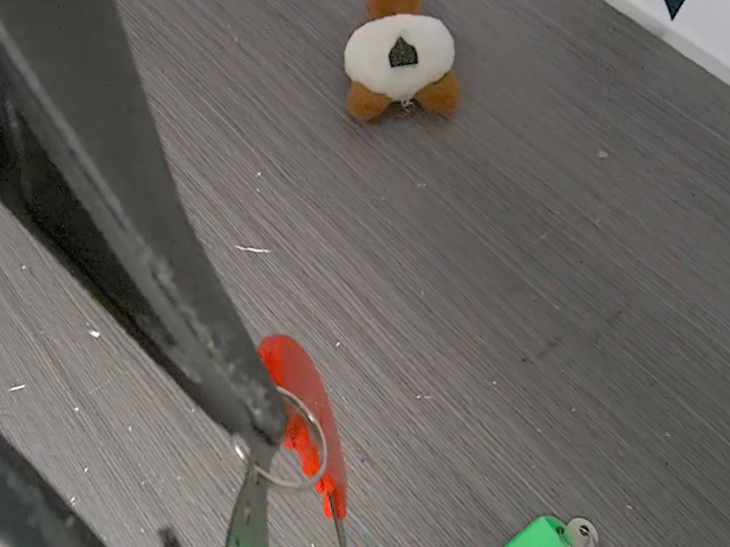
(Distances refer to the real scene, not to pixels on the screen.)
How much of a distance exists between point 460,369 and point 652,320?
0.121 meters

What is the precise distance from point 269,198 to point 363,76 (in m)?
0.107

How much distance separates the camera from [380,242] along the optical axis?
0.439m

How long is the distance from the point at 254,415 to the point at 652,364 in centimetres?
37.5

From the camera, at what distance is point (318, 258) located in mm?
430

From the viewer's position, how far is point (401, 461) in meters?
0.380

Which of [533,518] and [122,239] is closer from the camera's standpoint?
[122,239]

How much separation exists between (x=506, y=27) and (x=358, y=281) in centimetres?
23.5

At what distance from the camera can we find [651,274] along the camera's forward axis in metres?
0.448

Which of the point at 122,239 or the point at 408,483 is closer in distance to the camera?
the point at 122,239

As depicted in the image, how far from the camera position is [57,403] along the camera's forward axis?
0.370 metres

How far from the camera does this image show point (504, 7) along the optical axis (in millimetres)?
536

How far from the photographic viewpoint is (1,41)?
0.248 ft

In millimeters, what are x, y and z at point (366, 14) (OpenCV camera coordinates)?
(-4, -192, 524)

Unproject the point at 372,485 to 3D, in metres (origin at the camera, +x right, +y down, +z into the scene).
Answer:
(0.000, 0.114, 0.373)

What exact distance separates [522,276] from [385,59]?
6.64 inches

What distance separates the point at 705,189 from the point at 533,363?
0.558 ft

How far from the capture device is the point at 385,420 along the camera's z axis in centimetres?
38.9

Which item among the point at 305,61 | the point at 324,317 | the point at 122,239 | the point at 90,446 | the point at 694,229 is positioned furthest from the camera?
the point at 305,61

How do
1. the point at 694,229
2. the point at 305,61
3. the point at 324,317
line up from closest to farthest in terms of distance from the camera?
1. the point at 324,317
2. the point at 694,229
3. the point at 305,61

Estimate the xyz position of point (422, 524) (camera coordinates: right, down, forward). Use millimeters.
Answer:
(28, 131, 367)

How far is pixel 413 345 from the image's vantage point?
411 mm

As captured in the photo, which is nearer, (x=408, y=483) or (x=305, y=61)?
(x=408, y=483)
